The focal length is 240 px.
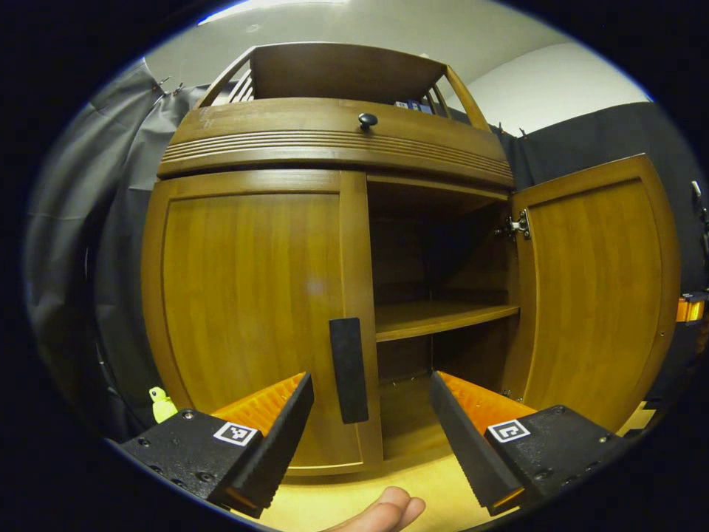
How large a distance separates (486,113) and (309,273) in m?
1.58

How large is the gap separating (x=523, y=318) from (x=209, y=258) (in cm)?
44.1

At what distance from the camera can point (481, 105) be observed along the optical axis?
1023 millimetres

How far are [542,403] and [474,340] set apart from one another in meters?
0.23

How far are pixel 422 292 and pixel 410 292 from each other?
1.46 inches

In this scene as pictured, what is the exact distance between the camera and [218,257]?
0.21m

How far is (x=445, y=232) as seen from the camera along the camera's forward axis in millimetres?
517

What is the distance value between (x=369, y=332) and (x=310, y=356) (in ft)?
0.23

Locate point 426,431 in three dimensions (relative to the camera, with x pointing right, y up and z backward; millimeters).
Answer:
(135, -368, -337)

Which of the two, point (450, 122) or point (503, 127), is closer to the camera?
point (450, 122)

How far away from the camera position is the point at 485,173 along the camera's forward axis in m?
0.29

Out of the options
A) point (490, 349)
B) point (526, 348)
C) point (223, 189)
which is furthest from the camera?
point (490, 349)

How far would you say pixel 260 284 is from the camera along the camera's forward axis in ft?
0.72

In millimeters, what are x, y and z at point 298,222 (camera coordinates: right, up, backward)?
(-58, 51, -234)

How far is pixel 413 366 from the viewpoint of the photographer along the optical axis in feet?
2.04

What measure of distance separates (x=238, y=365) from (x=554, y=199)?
465 millimetres

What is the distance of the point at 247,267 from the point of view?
21.9 cm

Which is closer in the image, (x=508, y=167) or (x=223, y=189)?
(x=223, y=189)

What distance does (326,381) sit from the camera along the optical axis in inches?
9.07

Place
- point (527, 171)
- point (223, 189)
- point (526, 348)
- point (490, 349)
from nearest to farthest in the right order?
point (223, 189), point (526, 348), point (490, 349), point (527, 171)

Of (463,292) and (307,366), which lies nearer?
(307,366)

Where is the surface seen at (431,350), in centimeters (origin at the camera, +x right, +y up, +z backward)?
(22.4, -28.1, -62.4)

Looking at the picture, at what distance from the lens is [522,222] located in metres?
0.29
